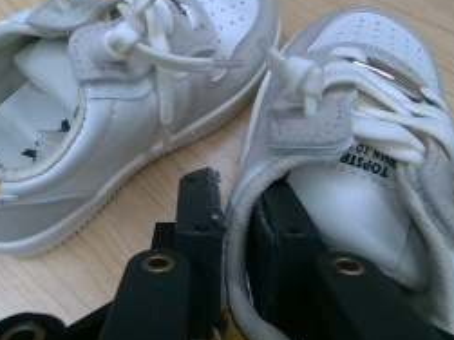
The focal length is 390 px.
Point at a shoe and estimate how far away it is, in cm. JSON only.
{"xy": [98, 80], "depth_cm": 11.3}
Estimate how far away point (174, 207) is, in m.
0.170
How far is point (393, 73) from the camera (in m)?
0.095
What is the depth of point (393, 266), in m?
0.088
